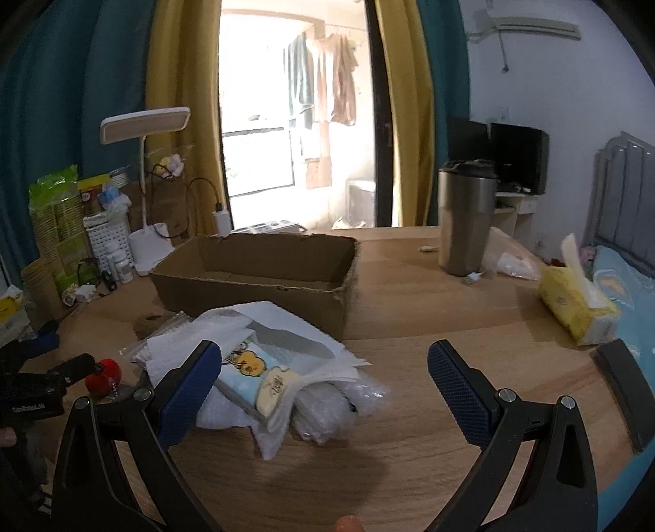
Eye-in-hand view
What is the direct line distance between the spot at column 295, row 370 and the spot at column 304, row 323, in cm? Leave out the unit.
4.2
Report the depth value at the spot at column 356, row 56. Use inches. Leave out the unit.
49.7
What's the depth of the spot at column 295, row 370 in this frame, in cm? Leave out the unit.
18.2
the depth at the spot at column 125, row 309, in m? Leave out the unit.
0.309
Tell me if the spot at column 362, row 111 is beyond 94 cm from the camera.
Yes
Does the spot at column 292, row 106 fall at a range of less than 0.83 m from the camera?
No
